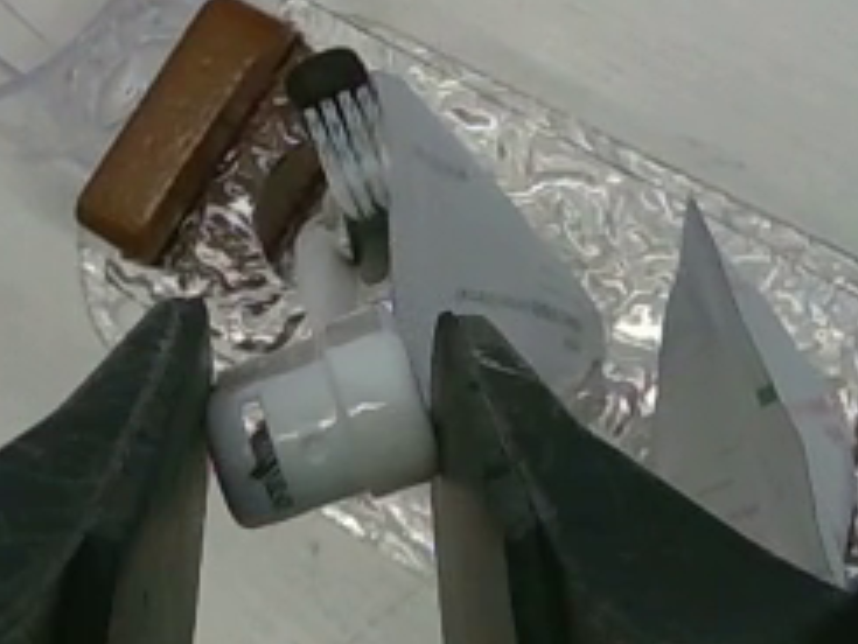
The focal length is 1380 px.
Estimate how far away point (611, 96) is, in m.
0.355
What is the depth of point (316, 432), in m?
0.129
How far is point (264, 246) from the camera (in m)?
0.297
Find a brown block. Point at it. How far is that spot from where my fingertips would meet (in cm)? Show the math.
Where the fingertips would meet: at (319, 347), depth ~ 14.9 cm
Brown block: at (232, 47), depth ~ 29.1 cm
Ahead = object depth - fingertip depth = 29.1 - 14.9 = 14.2 cm
Right of the fingertips ~ -2.1 cm
Down from the fingertips ~ -4.5 cm
Distance = sqrt(ahead**2 + right**2 + down**2) = sqrt(14.2**2 + (-2.1)**2 + (-4.5)**2) = 15.0 cm
